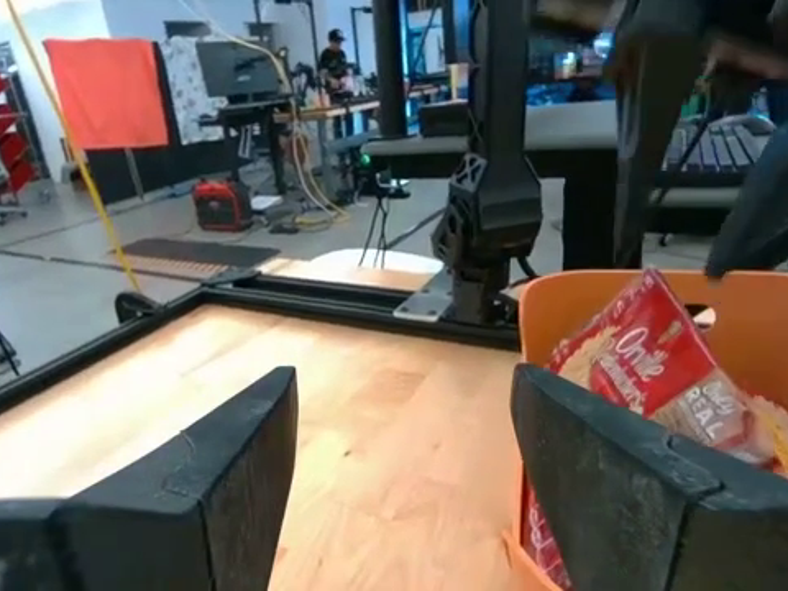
<question>Robot self-check: advance 500 mm in gripper direction; still short of the orange basket @ column 568, row 312? Yes or no?</question>
<answer>no</answer>
<question>which way to nudge the arm for the orange basket @ column 568, row 312, left or right</question>
<answer>right</answer>
